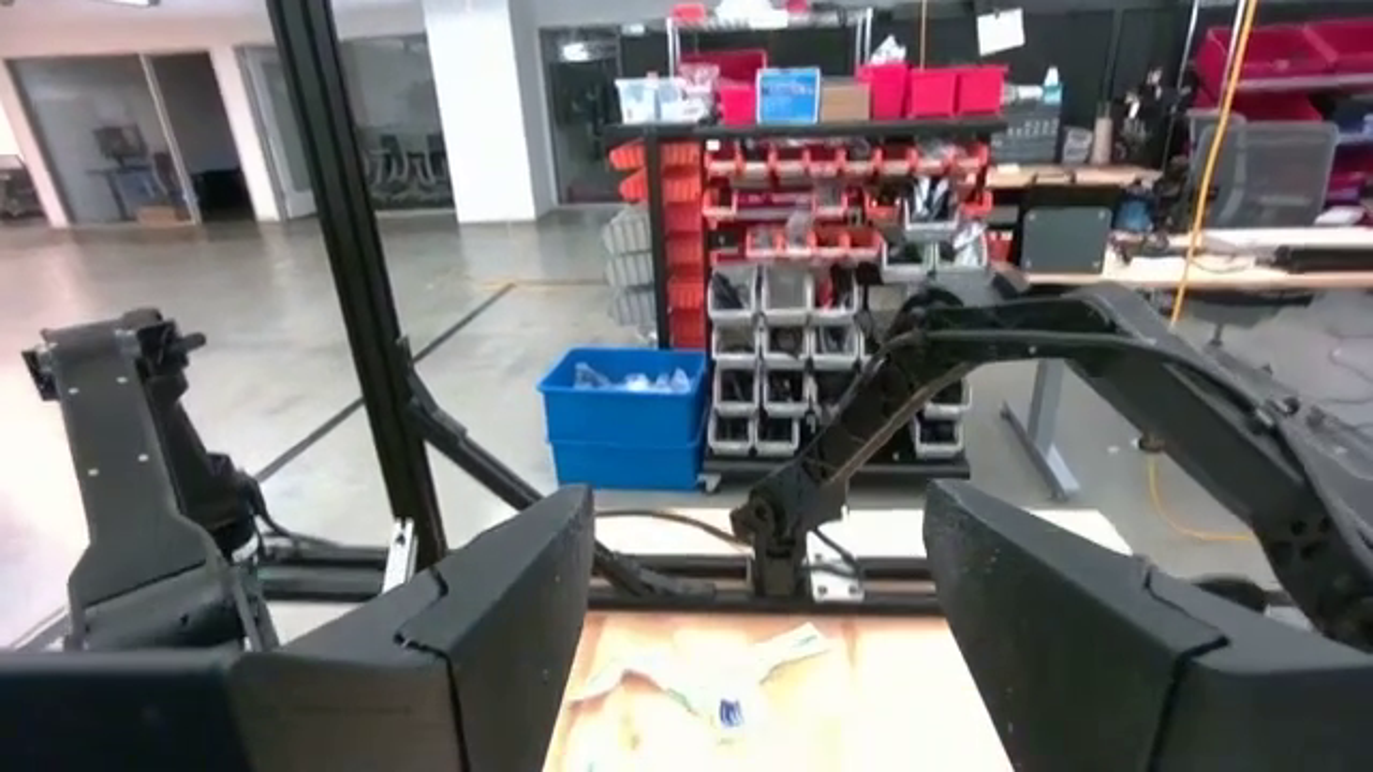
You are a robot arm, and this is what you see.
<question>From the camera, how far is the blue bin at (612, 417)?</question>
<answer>Approximately 2.35 m.</answer>
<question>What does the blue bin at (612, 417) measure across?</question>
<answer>0.55 m, roughly.</answer>
